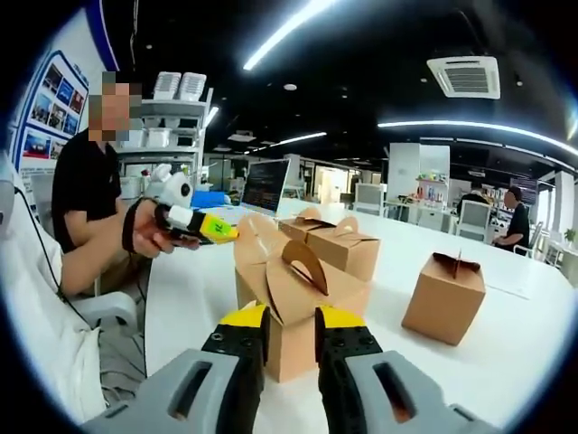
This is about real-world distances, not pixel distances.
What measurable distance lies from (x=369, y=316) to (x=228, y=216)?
665 millimetres

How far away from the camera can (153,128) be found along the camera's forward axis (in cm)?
155.9

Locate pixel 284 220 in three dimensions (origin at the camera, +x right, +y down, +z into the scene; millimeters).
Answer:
(-18, 4, 416)

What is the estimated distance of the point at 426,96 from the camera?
2051 mm

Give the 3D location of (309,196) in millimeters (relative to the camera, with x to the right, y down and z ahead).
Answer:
(510, -636, 5617)

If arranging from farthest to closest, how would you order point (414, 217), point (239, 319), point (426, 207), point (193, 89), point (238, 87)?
point (414, 217)
point (238, 87)
point (426, 207)
point (193, 89)
point (239, 319)

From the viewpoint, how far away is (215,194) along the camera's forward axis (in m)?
1.131

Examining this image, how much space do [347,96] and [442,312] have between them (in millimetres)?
3719

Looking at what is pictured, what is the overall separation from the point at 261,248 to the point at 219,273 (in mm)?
169

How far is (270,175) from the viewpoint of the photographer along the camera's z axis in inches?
32.78

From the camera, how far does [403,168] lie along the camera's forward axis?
4.452m

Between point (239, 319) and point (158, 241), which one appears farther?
point (158, 241)

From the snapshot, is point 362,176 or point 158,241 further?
point 362,176

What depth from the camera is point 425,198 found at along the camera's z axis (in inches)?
121.20

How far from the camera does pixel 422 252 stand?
0.478 m

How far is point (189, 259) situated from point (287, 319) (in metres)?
0.323

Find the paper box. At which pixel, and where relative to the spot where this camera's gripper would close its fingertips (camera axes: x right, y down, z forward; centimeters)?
(302, 312), offset (-0.5, 0.9, -1.0)

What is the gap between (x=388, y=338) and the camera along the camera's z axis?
17.6 centimetres
